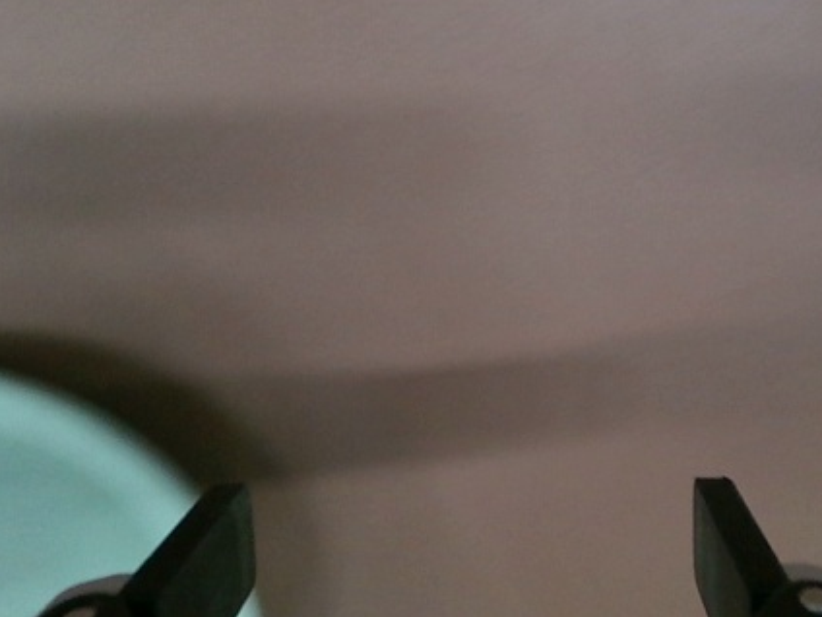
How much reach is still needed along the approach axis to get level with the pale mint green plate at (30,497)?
approx. 0.057 m

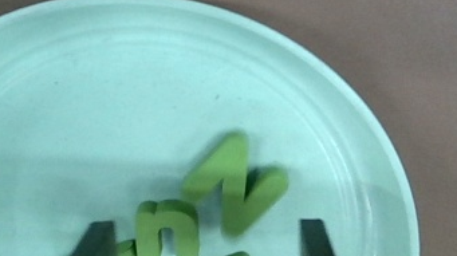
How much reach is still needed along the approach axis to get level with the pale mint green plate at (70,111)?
approx. 0.031 m

